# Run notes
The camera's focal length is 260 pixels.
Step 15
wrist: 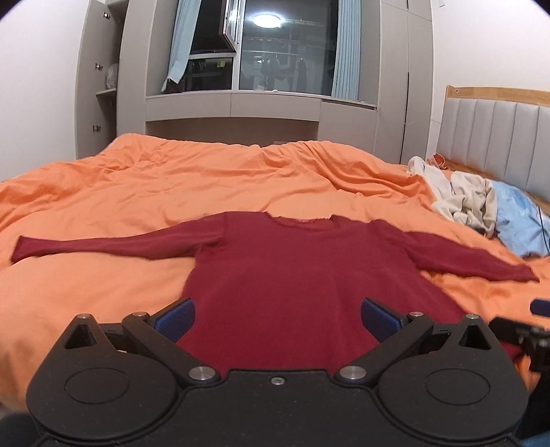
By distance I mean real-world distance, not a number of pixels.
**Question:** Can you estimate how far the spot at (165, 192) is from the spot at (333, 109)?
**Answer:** A string stretched from the spot at (333, 109) to the spot at (165, 192) would measure 154.1cm.

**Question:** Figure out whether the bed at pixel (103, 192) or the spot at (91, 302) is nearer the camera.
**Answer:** Of the spot at (91, 302) and the bed at pixel (103, 192), the shallower in depth is the spot at (91, 302).

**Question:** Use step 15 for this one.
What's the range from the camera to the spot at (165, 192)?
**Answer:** Relative to the camera, the spot at (165, 192) sits at a depth of 80.7cm.

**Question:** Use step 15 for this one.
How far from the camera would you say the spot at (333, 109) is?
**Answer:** The spot at (333, 109) is at a depth of 180.8cm.

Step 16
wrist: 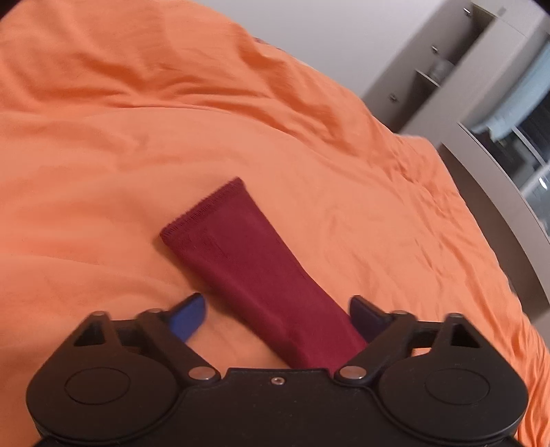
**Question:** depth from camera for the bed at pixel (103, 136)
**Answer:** The camera's distance to the bed at pixel (103, 136) comes out to 17.4cm.

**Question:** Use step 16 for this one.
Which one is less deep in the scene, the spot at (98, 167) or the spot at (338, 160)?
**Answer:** Comparing the spot at (98, 167) with the spot at (338, 160), the nearer to the camera is the spot at (98, 167).

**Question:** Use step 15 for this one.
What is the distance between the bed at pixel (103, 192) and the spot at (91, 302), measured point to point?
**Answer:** The distance separating the bed at pixel (103, 192) and the spot at (91, 302) is roughly 70.5cm.

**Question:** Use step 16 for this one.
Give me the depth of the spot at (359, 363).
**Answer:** The distance between the lens and the spot at (359, 363) is 6.4cm.

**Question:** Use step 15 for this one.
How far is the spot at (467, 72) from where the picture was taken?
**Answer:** From where the picture was taken, the spot at (467, 72) is about 123.7cm away.

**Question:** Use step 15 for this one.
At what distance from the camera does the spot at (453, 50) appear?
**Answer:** The picture puts the spot at (453, 50) at a depth of 130.5cm.

